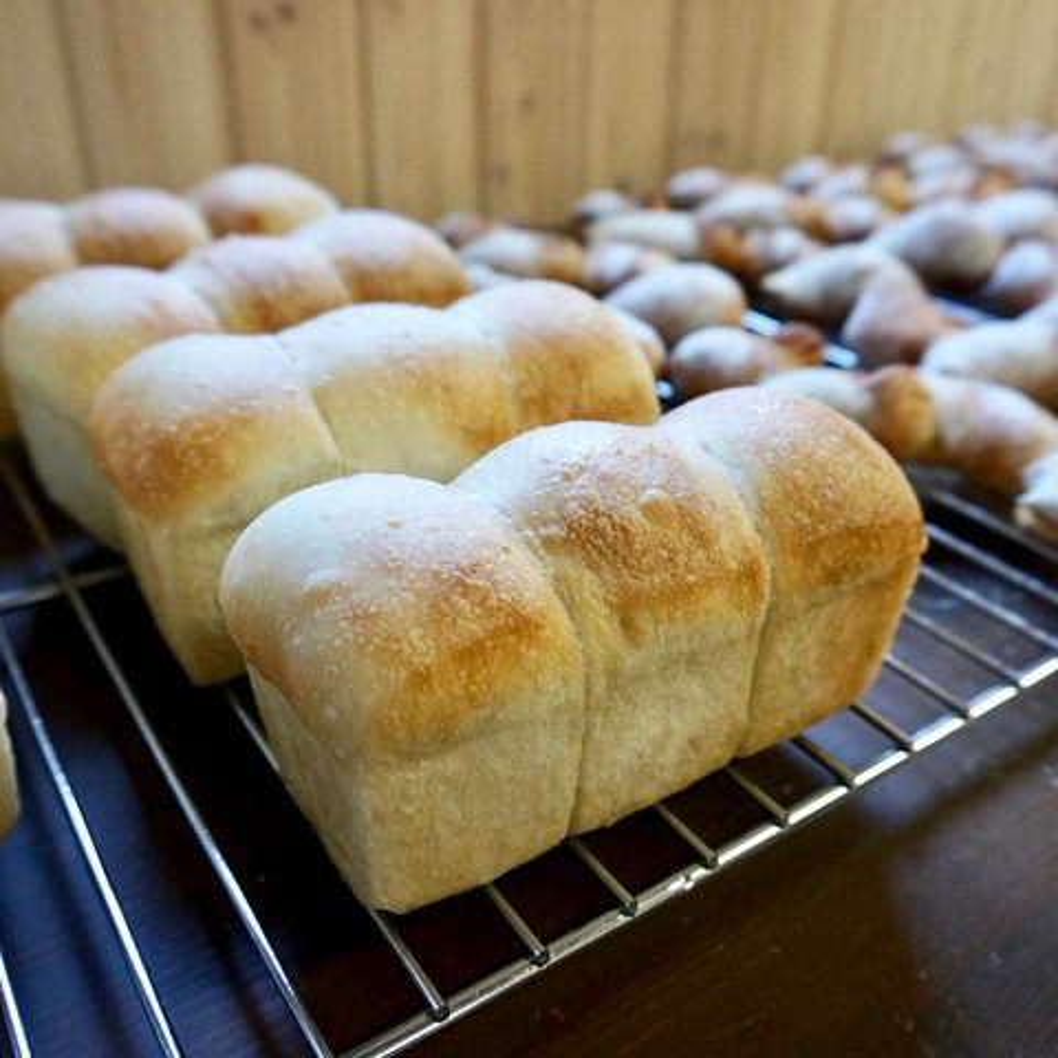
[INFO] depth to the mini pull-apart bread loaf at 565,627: 12.8 in
